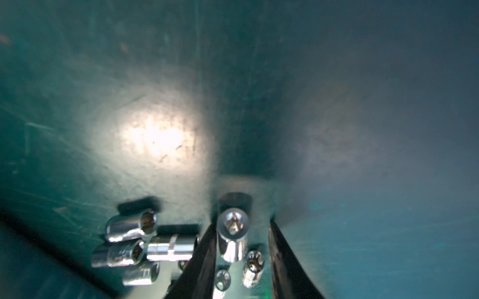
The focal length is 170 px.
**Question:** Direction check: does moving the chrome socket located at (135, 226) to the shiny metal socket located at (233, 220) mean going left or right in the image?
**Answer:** Right.

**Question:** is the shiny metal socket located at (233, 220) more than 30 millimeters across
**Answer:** Nope.

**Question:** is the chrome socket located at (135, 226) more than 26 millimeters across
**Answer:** Nope.

